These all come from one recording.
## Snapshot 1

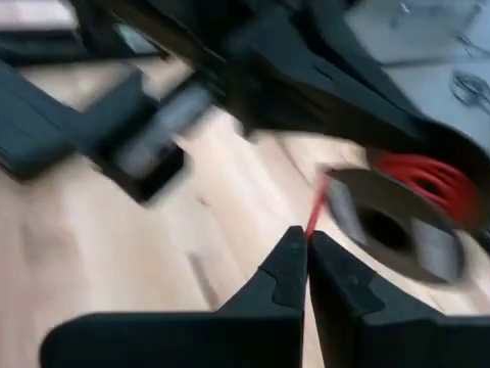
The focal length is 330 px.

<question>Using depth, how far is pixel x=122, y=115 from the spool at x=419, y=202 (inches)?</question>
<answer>Approx. 4.4 in</answer>
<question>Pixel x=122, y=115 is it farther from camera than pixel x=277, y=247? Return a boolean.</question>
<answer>True</answer>
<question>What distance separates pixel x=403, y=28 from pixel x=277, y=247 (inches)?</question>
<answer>Approx. 124.9 in</answer>
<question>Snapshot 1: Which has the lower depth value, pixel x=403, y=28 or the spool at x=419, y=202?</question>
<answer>The spool at x=419, y=202</answer>
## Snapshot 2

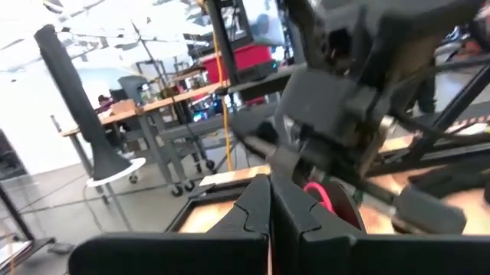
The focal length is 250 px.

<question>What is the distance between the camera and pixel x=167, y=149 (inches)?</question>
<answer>Approx. 99.8 in</answer>
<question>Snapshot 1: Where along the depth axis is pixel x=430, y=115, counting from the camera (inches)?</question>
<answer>Approx. 76.5 in</answer>
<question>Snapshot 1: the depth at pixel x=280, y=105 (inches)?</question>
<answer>Approx. 5.6 in</answer>
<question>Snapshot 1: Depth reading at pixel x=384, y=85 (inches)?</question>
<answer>Approx. 4.9 in</answer>
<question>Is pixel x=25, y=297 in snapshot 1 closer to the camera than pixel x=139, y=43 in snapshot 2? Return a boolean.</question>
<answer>True</answer>
